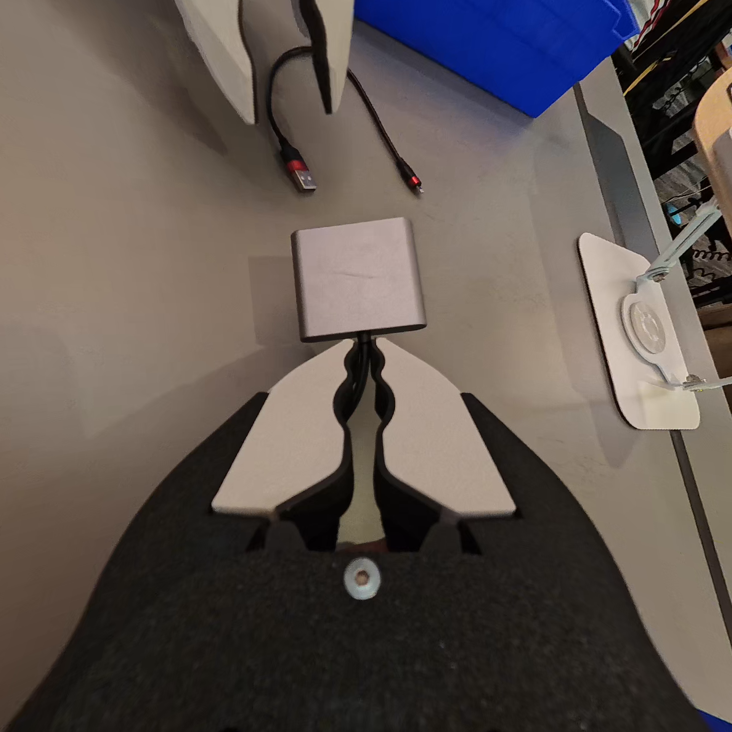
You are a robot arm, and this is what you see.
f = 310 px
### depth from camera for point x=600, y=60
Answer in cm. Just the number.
32.0

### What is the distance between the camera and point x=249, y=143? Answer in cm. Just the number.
19.9

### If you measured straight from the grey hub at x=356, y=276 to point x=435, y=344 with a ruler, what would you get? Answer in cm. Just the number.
10.4

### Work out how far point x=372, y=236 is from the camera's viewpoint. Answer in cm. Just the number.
14.2

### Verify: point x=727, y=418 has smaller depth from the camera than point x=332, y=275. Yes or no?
No

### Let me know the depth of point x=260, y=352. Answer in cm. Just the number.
16.8

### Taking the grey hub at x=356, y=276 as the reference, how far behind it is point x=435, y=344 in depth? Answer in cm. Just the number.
8.5

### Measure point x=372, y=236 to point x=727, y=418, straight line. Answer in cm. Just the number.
55.6

